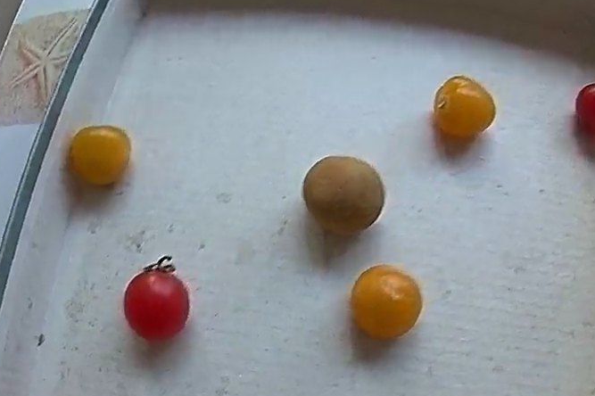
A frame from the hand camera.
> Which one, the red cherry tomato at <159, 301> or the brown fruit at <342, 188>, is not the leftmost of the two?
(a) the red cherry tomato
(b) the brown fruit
b
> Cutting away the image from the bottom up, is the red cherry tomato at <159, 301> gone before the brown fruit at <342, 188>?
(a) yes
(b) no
a
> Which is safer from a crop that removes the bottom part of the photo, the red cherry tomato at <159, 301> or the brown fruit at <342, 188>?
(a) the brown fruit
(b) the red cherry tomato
a
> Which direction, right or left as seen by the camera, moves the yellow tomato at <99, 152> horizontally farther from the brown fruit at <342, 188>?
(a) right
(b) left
b
